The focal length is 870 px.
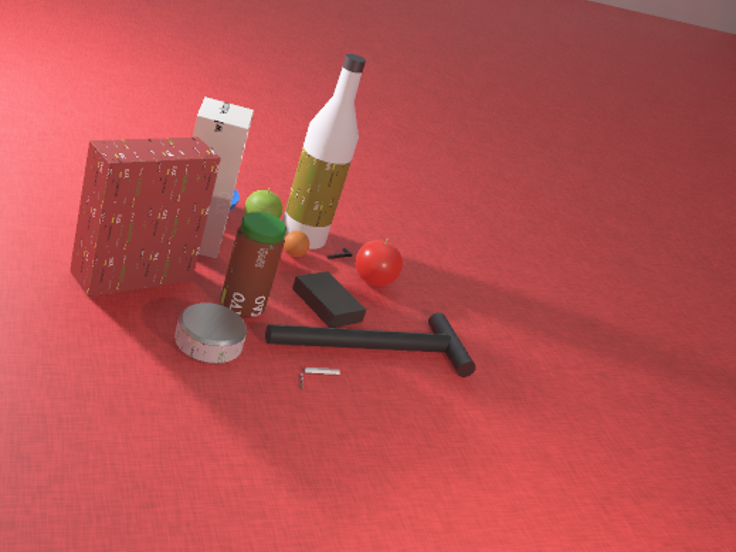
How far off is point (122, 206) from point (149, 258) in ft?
0.32

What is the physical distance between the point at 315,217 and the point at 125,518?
2.016 feet

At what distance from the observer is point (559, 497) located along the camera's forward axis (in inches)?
40.50

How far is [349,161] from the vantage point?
4.235 ft

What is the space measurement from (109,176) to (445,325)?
0.51 m

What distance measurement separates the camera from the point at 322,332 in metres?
1.12

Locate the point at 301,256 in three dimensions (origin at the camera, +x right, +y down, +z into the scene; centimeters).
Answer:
(-10.1, -3.0, 130.7)

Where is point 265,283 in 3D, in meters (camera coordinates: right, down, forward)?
(-0.132, 0.009, 1.117)

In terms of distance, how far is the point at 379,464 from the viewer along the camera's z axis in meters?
0.98

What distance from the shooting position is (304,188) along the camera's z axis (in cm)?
129.8

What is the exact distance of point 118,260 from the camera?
1.07m

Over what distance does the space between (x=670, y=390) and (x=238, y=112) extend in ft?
2.46

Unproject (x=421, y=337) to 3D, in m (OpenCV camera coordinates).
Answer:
(0.073, 0.082, 1.183)

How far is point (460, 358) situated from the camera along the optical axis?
3.840 ft

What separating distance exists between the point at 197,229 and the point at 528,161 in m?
1.06

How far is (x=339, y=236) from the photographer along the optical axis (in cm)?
141.1

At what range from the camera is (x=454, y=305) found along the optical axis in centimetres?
133.2

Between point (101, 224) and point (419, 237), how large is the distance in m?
0.62
